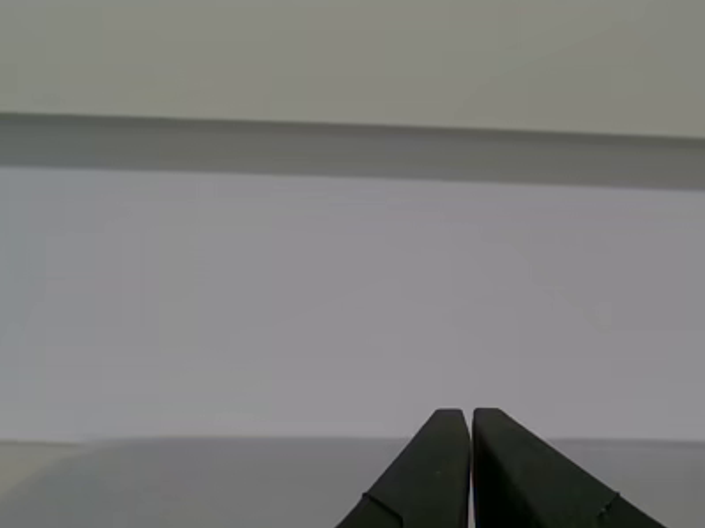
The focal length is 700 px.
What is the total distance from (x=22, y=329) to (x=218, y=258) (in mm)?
189

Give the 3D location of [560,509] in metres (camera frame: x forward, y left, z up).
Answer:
(0.067, -0.021, -0.025)

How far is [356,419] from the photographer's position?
62.6 centimetres

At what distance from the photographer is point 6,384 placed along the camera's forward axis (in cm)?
63.4

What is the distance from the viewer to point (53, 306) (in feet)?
1.973

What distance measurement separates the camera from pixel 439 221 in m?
0.552

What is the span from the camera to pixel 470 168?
535mm

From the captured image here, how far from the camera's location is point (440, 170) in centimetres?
53.7

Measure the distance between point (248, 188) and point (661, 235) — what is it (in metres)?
0.331

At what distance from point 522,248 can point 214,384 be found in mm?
293

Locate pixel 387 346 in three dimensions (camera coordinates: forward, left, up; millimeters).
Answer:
(597, -31, -72)

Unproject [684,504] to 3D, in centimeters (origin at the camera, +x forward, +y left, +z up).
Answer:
(52.9, -26.9, -19.4)

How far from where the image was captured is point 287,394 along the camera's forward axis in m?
0.621

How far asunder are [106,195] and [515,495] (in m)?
0.535

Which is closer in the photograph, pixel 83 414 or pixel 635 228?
pixel 635 228

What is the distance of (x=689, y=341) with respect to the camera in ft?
1.903

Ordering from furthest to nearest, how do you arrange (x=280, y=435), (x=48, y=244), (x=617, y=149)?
(x=280, y=435) → (x=48, y=244) → (x=617, y=149)

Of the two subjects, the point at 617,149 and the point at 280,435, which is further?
the point at 280,435

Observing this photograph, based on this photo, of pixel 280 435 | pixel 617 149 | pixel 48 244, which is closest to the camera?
pixel 617 149

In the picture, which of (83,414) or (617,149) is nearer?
(617,149)

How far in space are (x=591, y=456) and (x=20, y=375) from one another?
51.3 cm

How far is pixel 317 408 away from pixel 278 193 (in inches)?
7.92

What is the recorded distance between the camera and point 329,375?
2.007 feet
